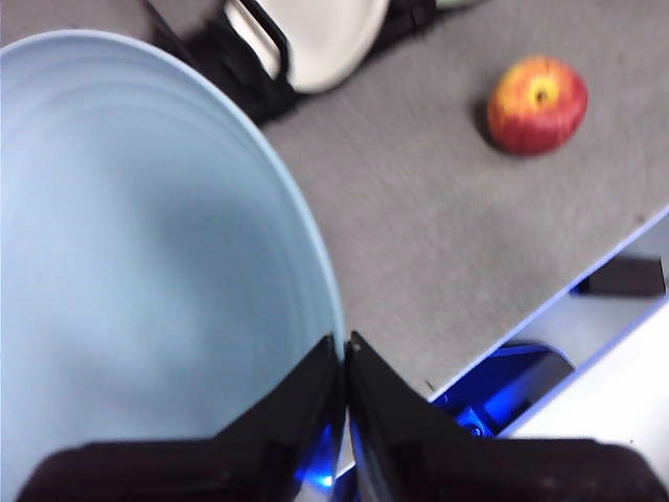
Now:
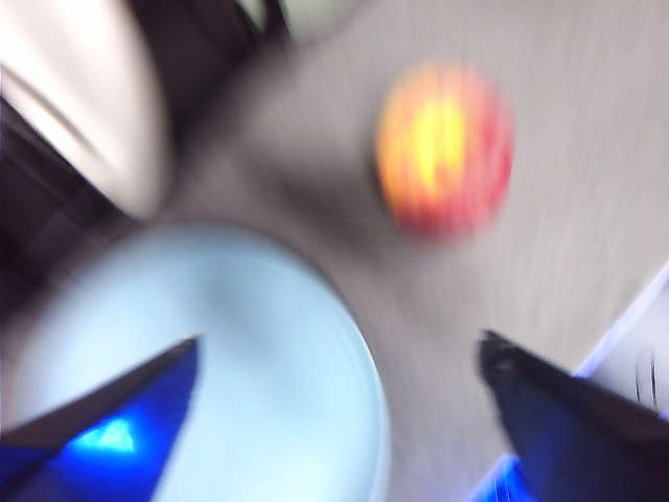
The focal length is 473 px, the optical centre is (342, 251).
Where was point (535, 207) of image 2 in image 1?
[586, 150]
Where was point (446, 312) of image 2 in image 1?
[515, 209]
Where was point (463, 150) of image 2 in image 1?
[560, 85]
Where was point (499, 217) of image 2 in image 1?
[560, 152]
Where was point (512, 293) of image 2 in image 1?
[563, 204]
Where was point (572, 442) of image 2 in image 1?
on the gripper
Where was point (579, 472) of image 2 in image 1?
on the gripper
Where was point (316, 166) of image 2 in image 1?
[432, 96]
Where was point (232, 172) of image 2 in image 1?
[368, 89]
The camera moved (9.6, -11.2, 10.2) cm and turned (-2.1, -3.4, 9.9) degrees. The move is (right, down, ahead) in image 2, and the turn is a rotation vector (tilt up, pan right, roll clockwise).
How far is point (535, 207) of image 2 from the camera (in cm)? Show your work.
Same point in image 1: (586, 150)
Lens distortion: small
Corrected for the turn = (586, 150) rotated by (2.1, 3.4, -9.9) degrees = (602, 83)
Parallax in y = 83 − 207 = -124 px
Pixels from centre = 83 − 251 = -168 px
Depth = (focal length × move down − pixels from centre × move ahead) ÷ parallax = (473 × (-11.2) − (-168) × 10.2) ÷ (-124) = (-5297.6 − (-1713.6)) ÷ (-124) = -3584 ÷ (-124) = 28.9 cm
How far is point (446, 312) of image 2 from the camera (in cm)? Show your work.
Same point in image 1: (515, 209)
Lens distortion: small
Corrected for the turn = (515, 209) rotated by (2.1, 3.4, -9.9) degrees = (537, 158)
Parallax in y = 158 − 312 = -154 px
Pixels from centre = 158 − 251 = -93 px
Depth = (focal length × move down − pixels from centre × move ahead) ÷ parallax = (473 × (-11.2) − (-93) × 10.2) ÷ (-154) = (-5297.6 − (-948.6)) ÷ (-154) = -4349 ÷ (-154) = 28.2 cm
